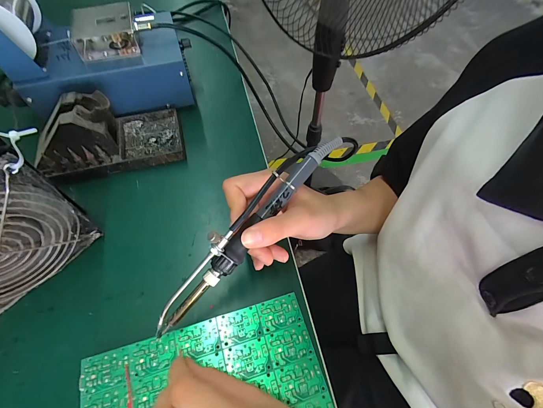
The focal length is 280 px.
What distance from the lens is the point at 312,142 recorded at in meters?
0.839

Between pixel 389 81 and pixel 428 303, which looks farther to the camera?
pixel 389 81

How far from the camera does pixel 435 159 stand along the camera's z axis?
253 mm

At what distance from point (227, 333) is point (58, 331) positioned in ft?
0.481

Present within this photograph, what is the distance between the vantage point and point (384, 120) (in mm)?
1484

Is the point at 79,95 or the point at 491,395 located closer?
the point at 491,395

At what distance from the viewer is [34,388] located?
22.0 cm

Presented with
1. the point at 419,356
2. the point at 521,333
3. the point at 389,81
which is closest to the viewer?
the point at 521,333

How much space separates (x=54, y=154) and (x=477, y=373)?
1.412 ft

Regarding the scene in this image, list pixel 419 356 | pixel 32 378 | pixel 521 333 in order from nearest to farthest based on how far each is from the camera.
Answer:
pixel 521 333
pixel 32 378
pixel 419 356

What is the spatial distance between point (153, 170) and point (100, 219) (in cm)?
7.7

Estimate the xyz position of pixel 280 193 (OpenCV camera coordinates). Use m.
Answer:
(0.007, -0.009, 0.224)

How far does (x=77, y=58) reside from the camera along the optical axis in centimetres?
31.7

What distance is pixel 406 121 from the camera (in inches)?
58.52

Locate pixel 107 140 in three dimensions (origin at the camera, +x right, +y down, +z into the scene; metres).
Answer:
(-0.176, -0.068, 0.300)

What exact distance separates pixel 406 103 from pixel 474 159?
1.597m

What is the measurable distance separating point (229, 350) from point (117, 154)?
0.791 ft

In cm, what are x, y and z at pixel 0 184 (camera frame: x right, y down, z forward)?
(-18.3, -1.3, 18.9)

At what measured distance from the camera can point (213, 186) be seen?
33.0cm

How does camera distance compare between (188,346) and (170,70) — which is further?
(170,70)

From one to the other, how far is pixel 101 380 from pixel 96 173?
0.213m

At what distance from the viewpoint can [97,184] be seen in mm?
317

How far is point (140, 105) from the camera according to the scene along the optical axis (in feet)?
1.163
